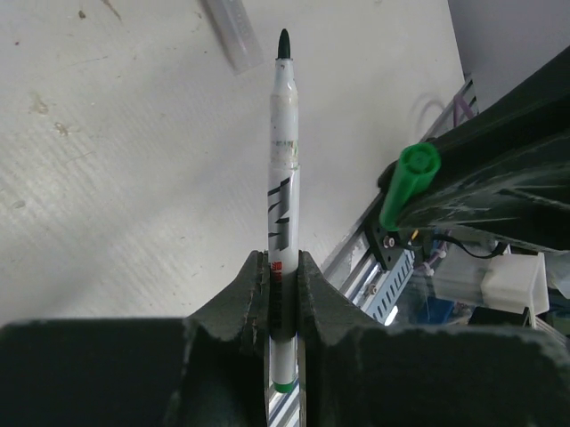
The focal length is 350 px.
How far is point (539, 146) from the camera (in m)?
0.108
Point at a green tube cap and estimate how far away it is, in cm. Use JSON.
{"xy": [419, 165], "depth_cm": 11.0}
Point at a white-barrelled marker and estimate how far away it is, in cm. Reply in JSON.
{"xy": [283, 104], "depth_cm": 9.5}
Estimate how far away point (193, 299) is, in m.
0.223
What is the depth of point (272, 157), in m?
0.102
